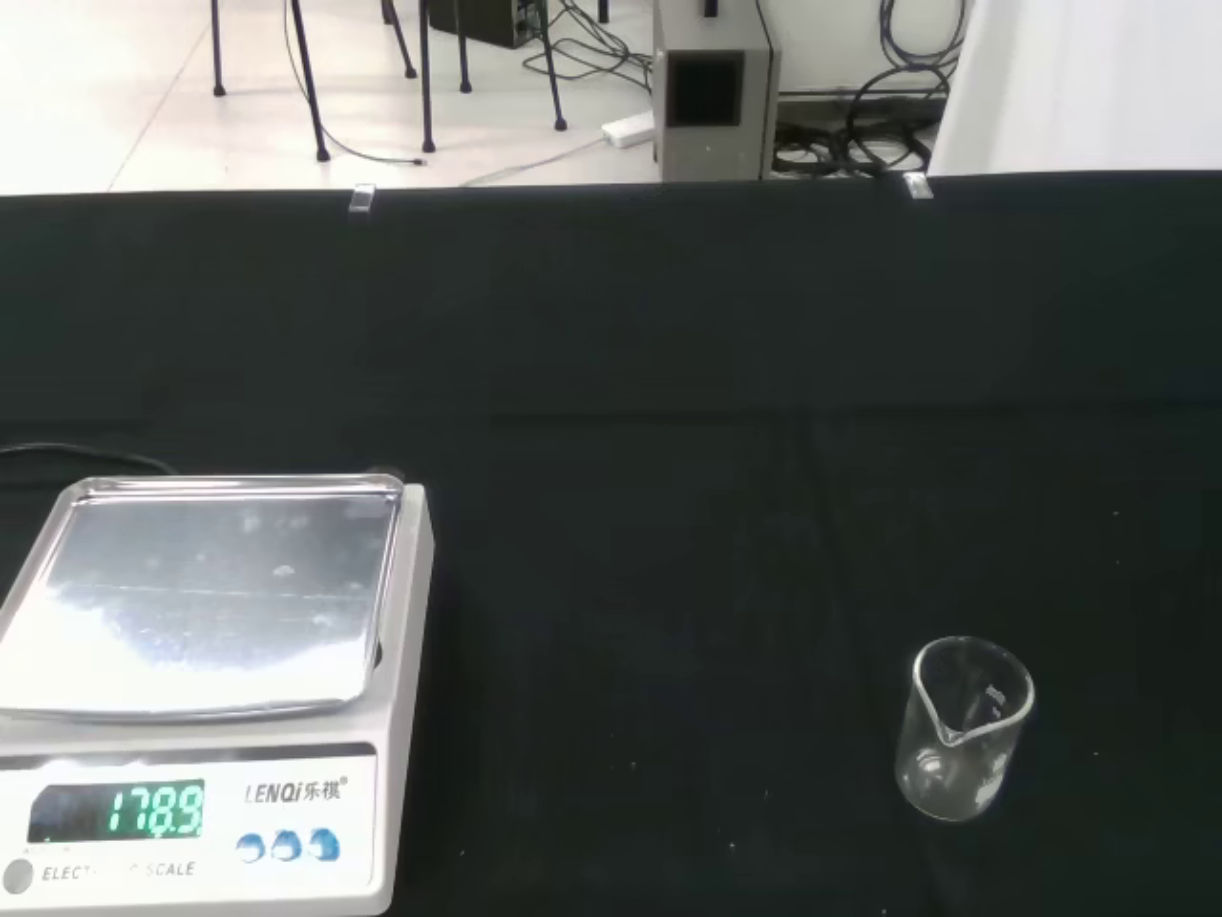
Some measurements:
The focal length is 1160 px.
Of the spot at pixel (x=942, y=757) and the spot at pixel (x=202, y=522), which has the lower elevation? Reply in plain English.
Of the spot at pixel (x=942, y=757) and the spot at pixel (x=202, y=522), the spot at pixel (x=942, y=757) is lower.
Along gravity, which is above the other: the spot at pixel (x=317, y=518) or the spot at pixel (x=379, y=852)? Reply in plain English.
The one that's higher is the spot at pixel (x=317, y=518).
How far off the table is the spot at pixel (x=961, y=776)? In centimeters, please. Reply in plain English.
Measured up from the table, the spot at pixel (x=961, y=776) is at 3.7 cm.
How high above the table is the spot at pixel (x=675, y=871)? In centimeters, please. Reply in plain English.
The spot at pixel (x=675, y=871) is 0.0 cm above the table.
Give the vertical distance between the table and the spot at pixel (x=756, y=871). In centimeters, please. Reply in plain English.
Relative to the table, the height of the spot at pixel (x=756, y=871) is 0.0 cm.
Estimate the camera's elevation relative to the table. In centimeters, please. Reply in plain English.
The lens's height over the table is 49.6 cm.
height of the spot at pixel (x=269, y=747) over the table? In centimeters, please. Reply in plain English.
Measured up from the table, the spot at pixel (x=269, y=747) is at 5.5 cm.
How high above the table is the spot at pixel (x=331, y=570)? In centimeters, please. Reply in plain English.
Measured up from the table, the spot at pixel (x=331, y=570) is at 7.1 cm.
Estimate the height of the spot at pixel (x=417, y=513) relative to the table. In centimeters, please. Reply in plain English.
The spot at pixel (x=417, y=513) is 5.1 cm above the table.
